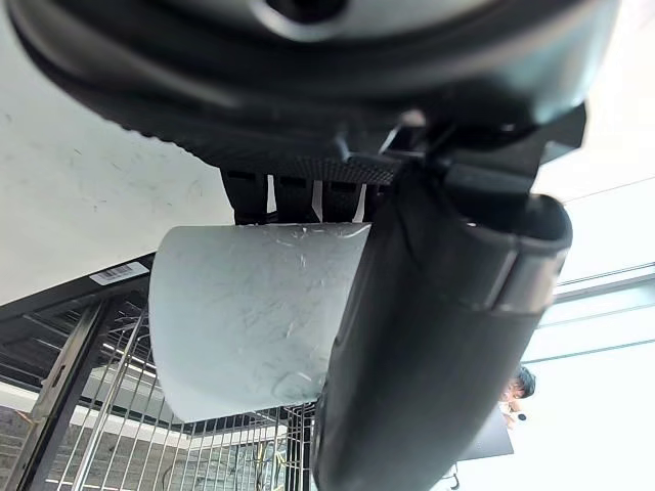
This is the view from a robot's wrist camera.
> Give me the depth of pixel (233, 324).
Pixel (233, 324) sits about 9.7cm away.
> I need to know which of pixel (268, 375) and pixel (335, 188) is farther from the camera.
Pixel (335, 188) lies farther out.
> Depth check: which is nearer the camera, pixel (93, 211) or pixel (147, 81)?
That would be pixel (147, 81).
> Need depth of pixel (88, 144) from the camera.
Looks like 19.1cm.
> Is pixel (59, 159) less than 10cm away from where the picture was taken? (yes/no)
no
> So how far is pixel (93, 211) from pixel (147, 81)?
Estimated: 24.3cm.
